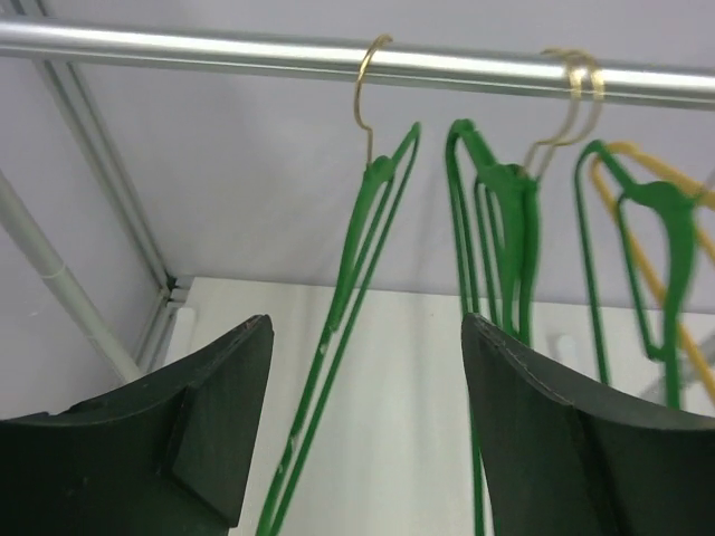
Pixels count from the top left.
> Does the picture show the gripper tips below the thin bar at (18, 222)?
yes
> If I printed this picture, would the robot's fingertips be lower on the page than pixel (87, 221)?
yes
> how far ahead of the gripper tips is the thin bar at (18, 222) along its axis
145 mm
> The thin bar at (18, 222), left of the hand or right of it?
left
